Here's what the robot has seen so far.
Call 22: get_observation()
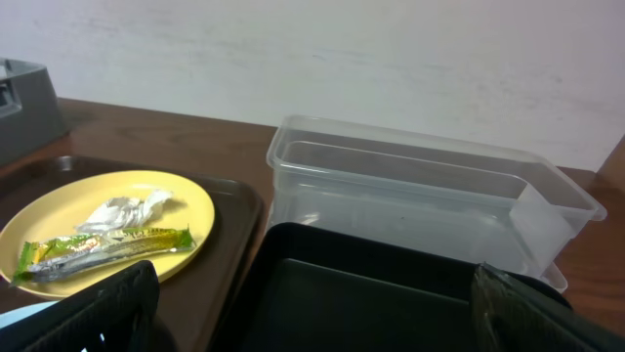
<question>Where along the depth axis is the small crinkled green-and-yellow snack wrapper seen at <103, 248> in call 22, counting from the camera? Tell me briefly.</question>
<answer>About 27.8cm.</answer>
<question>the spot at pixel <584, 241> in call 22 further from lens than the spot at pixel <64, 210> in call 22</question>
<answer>Yep</answer>
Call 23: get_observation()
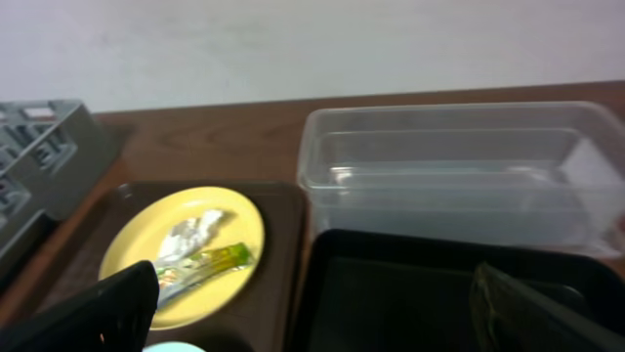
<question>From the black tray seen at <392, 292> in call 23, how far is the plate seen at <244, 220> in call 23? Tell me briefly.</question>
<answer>19.4cm or so.</answer>
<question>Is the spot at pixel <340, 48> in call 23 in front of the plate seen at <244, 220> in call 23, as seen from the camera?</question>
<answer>Nope</answer>
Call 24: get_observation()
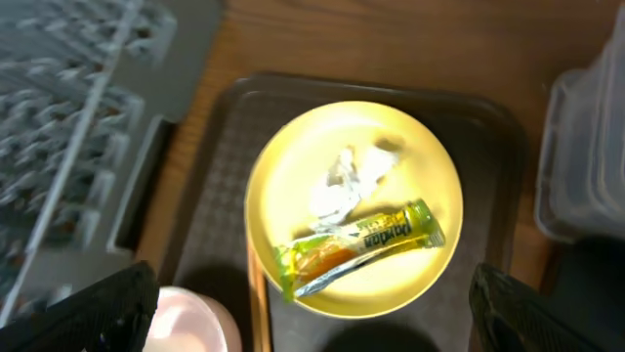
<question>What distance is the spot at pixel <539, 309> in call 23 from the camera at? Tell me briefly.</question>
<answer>It's roughly 6.9cm from the lens.</answer>
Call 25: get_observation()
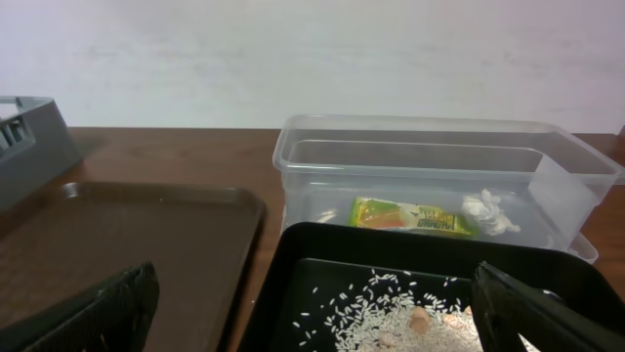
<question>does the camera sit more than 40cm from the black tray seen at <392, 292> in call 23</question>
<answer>Nope</answer>
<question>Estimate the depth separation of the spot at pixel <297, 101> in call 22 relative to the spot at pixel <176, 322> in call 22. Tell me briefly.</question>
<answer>Something like 33.9cm.</answer>
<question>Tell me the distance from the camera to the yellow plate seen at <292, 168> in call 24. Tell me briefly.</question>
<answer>That's 29.8cm.</answer>
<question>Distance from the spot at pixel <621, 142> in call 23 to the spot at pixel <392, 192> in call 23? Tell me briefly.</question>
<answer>~22.6cm</answer>
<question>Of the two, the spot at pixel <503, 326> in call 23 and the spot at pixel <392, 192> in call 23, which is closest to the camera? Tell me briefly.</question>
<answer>Pretty sure it's the spot at pixel <503, 326> in call 23.</answer>
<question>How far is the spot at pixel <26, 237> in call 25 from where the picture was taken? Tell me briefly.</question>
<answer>The spot at pixel <26, 237> in call 25 sits about 35.5cm away.</answer>
